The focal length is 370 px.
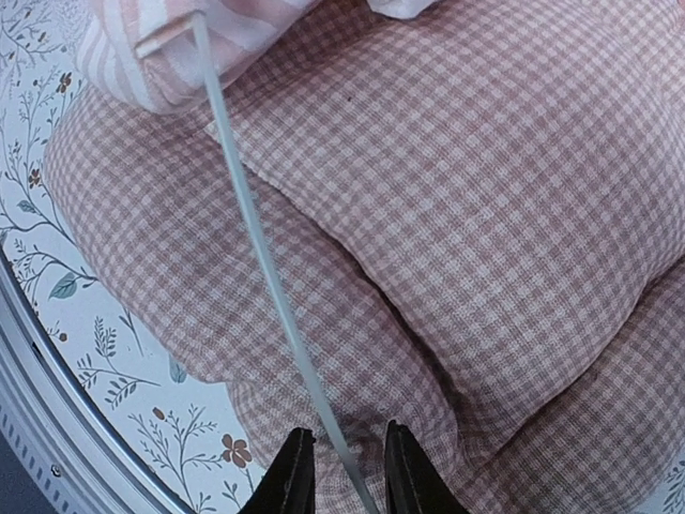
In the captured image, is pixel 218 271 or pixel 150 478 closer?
pixel 218 271

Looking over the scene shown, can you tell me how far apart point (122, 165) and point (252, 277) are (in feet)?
0.231

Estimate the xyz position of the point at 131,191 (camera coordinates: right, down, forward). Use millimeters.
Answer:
(-81, -24, 121)

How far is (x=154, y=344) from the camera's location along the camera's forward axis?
175 millimetres

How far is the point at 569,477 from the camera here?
0.098 meters

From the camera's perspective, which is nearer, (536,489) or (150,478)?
(536,489)

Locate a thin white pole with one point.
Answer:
[256, 237]

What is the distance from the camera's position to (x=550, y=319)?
0.340 ft

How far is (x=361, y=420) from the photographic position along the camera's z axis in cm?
10.3

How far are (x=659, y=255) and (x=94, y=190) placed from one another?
0.218 meters

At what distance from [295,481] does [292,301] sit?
60 mm

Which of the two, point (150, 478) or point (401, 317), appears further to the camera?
point (150, 478)

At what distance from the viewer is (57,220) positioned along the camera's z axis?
191mm

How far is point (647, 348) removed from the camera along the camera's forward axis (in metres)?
0.103

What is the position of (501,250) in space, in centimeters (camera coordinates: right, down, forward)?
(4.8, -0.2, 10.5)

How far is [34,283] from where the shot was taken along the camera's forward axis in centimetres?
19.1

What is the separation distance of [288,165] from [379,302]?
0.060 metres

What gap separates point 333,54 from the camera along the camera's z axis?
135 mm
